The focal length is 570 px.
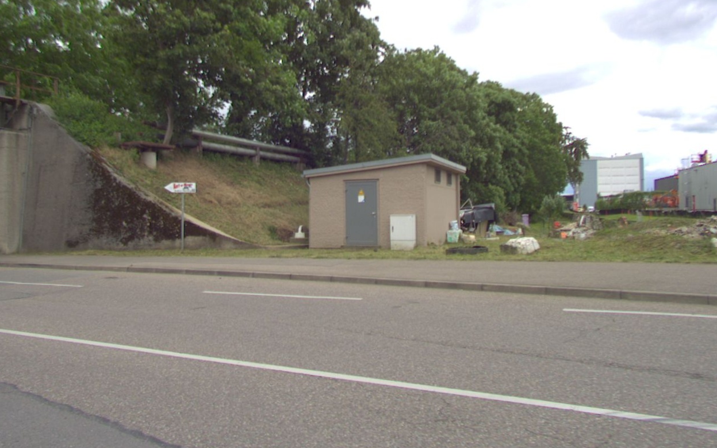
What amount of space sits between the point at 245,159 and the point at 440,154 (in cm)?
1888

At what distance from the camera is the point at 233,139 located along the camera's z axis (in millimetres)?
31528

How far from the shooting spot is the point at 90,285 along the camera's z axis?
1259cm

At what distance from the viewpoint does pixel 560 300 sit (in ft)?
29.0

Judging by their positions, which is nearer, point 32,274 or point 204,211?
point 32,274

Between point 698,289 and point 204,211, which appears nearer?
point 698,289

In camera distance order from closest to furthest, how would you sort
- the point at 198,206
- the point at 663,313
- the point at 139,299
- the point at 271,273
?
1. the point at 663,313
2. the point at 139,299
3. the point at 271,273
4. the point at 198,206

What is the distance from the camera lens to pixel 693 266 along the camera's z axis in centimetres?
1155

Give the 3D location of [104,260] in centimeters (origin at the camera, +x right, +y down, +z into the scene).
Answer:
(-817, 115, 1779)

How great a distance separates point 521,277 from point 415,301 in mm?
2562

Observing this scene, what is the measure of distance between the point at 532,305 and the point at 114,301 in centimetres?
697

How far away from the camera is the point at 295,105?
31.6 metres

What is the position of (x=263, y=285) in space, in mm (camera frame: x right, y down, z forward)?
(-1991, 1247, 11811)

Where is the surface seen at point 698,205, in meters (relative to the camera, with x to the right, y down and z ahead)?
(39.69, -2.14, 71.86)

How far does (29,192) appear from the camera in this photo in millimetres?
20023

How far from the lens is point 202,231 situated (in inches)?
765

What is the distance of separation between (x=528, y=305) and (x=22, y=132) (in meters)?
19.7

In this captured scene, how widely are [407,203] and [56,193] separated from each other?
12407 mm

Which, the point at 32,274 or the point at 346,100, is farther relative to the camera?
the point at 346,100

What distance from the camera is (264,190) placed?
2753 cm

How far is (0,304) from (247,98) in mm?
16566

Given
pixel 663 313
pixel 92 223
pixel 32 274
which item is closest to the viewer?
pixel 663 313

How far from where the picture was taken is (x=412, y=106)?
46504 millimetres
